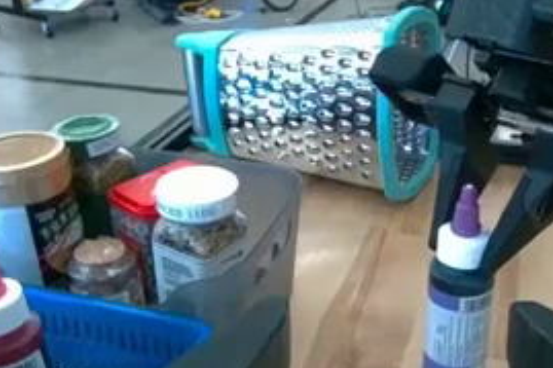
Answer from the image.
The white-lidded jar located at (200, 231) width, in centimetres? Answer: 4.9 centimetres
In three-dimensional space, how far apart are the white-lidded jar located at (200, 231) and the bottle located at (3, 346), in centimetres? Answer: 10.9 centimetres
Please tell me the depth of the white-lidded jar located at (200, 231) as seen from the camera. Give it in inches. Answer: 14.0 inches
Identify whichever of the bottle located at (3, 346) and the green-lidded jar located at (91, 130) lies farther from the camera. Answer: the green-lidded jar
